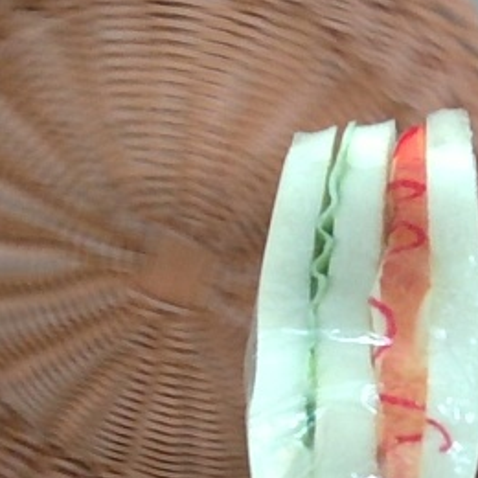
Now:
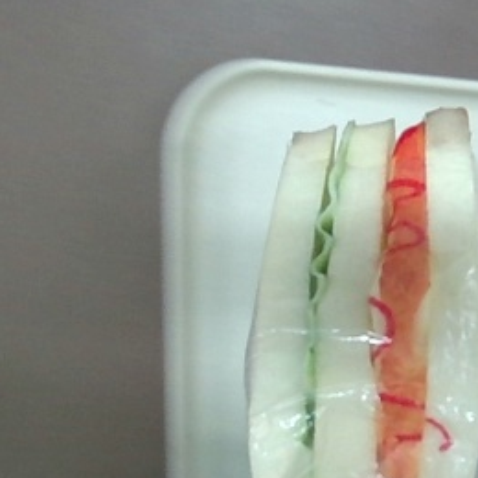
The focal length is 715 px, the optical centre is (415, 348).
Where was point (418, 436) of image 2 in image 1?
moved
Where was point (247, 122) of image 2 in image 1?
out of view
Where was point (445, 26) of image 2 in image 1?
out of view
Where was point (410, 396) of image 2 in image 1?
moved
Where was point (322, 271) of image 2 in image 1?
moved
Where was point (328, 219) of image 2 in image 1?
moved
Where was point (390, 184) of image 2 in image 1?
moved
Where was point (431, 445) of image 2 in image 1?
moved
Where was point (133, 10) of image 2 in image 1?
out of view
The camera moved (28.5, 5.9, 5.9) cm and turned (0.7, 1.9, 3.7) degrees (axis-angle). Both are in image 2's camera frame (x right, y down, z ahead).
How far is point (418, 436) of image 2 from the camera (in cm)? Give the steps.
In image 1: it moved, so can't triangulate
Depth ≈ 13.1 cm
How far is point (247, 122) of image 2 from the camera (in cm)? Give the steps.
In image 1: out of view, so can't triangulate
Depth ≈ 25.4 cm
